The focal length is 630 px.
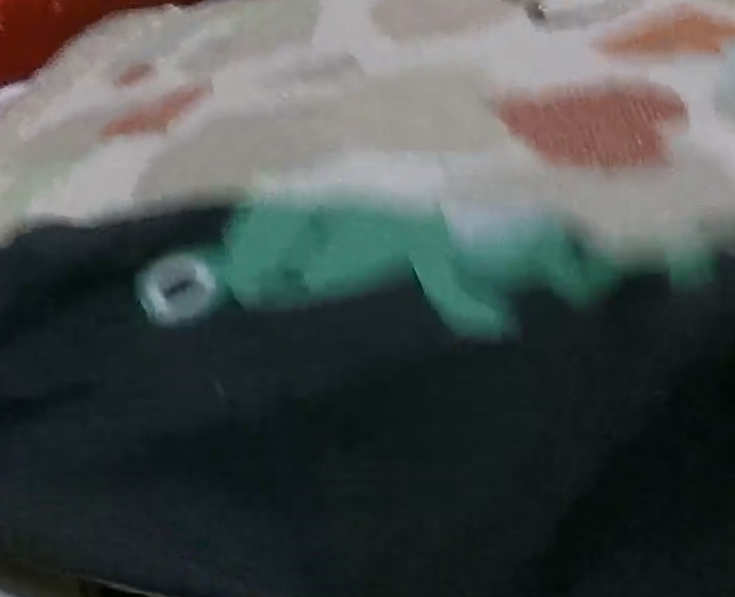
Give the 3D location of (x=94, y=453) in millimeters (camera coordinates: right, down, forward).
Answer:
(-80, 43, 169)

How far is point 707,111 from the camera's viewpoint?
26.9 cm

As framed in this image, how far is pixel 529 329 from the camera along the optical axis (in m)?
0.173

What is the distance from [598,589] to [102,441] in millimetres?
142

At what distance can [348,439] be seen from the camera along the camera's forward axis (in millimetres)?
157

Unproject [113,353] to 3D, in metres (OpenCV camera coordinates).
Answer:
(-0.086, 0.016, 0.202)

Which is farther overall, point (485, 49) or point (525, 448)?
point (485, 49)

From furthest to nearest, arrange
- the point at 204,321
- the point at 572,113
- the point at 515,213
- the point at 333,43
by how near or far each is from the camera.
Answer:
1. the point at 333,43
2. the point at 572,113
3. the point at 515,213
4. the point at 204,321

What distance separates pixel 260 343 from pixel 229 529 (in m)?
0.063

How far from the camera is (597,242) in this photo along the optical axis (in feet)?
0.704

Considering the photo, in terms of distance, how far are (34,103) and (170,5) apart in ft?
0.880

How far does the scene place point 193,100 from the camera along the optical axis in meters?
0.430

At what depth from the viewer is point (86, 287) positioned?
0.231 m

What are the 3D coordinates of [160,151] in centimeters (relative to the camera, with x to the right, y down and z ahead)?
(-12.3, -9.6, 36.9)

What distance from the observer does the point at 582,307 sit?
0.577ft

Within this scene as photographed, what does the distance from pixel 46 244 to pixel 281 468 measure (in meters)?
0.162

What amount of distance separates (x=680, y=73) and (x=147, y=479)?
32.3cm

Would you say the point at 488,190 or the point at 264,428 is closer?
the point at 264,428

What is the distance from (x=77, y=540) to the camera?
0.144 m

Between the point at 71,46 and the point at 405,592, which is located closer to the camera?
the point at 405,592

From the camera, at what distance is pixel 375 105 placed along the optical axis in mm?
336

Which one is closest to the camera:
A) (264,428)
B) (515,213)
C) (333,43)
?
(264,428)

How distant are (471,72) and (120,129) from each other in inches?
9.90
